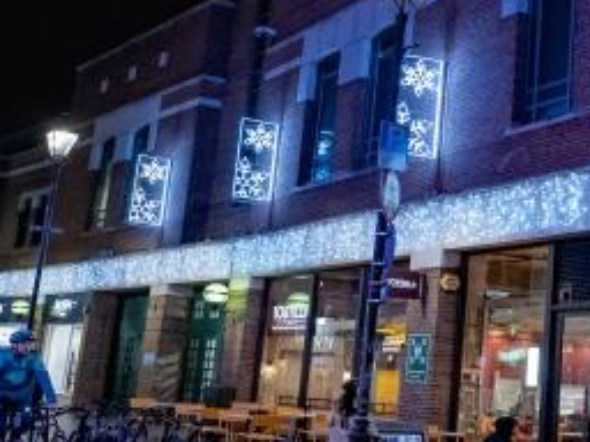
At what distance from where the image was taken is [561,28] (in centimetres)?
1797

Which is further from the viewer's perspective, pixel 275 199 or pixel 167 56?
pixel 167 56

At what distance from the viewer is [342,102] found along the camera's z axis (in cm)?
2269

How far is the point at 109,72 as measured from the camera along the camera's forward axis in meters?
34.3

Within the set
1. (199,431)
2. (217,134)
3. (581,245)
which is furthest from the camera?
(217,134)

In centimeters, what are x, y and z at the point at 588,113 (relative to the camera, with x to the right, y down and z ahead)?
(443, -166, 1652)

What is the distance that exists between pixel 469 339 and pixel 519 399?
1543mm

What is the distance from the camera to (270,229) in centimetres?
2413

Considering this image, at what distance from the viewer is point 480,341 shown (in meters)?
18.2

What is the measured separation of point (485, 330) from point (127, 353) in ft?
45.8

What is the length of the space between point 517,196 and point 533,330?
2.12 m

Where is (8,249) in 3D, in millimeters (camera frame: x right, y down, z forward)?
(-10951, 1144, 38851)

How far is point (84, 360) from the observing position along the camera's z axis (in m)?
30.2

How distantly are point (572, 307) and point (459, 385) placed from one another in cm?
274

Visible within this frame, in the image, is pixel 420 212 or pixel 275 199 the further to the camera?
pixel 275 199

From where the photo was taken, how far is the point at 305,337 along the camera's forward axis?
22484 mm

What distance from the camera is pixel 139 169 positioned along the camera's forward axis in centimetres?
2823

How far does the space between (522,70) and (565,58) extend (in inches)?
31.6

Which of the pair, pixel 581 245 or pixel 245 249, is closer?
pixel 581 245

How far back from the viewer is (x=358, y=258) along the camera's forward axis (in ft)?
68.7

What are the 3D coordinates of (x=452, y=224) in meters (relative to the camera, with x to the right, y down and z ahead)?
(2.68, 0.04, 18.51)

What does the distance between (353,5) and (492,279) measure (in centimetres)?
782

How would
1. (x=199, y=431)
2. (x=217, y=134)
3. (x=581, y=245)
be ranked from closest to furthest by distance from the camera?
(x=199, y=431) → (x=581, y=245) → (x=217, y=134)
